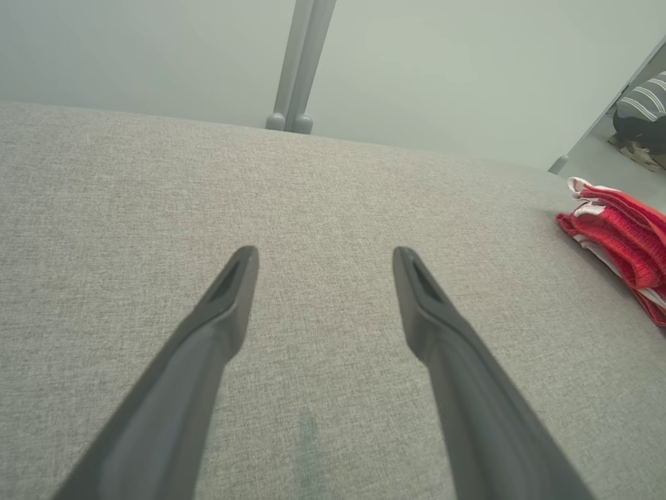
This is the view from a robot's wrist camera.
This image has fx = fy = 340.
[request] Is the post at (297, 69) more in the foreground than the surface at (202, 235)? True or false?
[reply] False.
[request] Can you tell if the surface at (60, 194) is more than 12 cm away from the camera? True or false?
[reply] True.
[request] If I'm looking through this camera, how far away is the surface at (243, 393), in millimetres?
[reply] 158 mm.
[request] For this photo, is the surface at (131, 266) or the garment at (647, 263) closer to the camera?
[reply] The surface at (131, 266).
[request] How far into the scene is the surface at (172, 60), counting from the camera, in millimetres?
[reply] 519 mm.
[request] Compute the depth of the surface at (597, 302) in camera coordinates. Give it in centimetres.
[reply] 32 cm.
